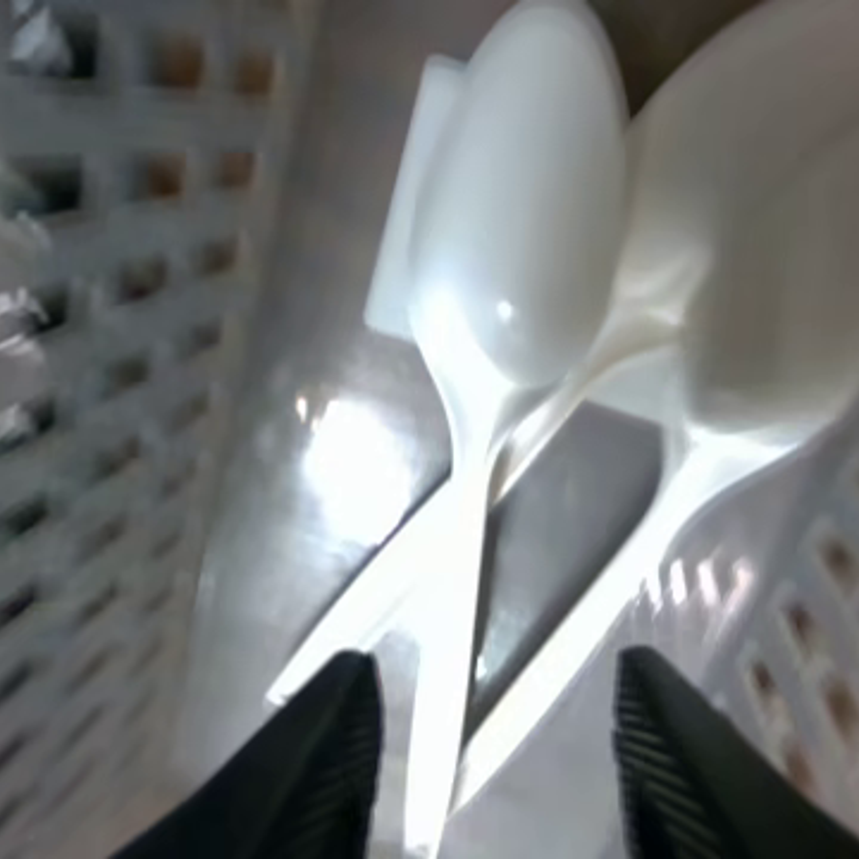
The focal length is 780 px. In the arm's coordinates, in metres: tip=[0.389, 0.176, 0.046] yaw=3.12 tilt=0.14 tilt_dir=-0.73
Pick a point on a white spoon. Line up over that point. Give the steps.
White spoon: at (802, 306)
Going straight down, the gripper lands at: (518, 507)
Gap right in the picture: about 0.047 m
Gap up in the picture: about 0.040 m
Picture right, in the arm's axes = (cos(yaw), sin(yaw)) = (cos(3.12), sin(3.12)) = (-1.000, 0.022)
Picture up, in the arm's axes = (-sin(yaw), cos(yaw)) = (-0.022, -1.000)
Move = gap right * picture right + gap up * picture up = 0.047 * (-1.000, 0.022) + 0.040 * (-0.022, -1.000) = (-0.048, -0.039) m
Goal = tip + move = (0.389, 0.176) + (-0.048, -0.039) = (0.341, 0.137) m
Distance to move = sqrt((-0.048)^2 + (-0.039)^2) = 0.062 m
Lined up already (within 0.02 m)? 0.062 >= 0.02, so no
